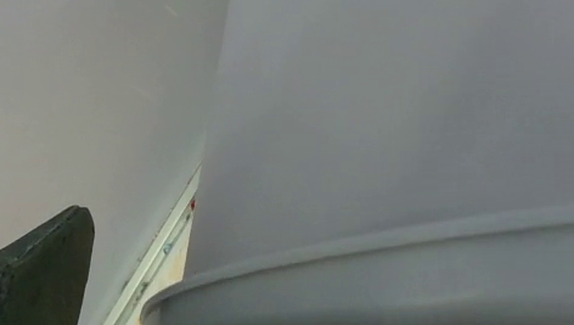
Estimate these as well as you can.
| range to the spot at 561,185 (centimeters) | 7.7 |
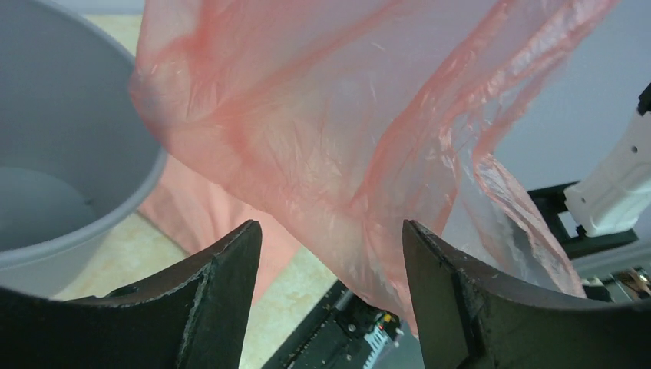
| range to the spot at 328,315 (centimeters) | 63.7 |
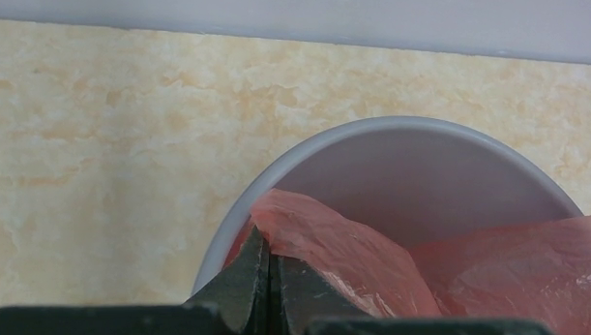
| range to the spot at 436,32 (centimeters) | 58.0 |
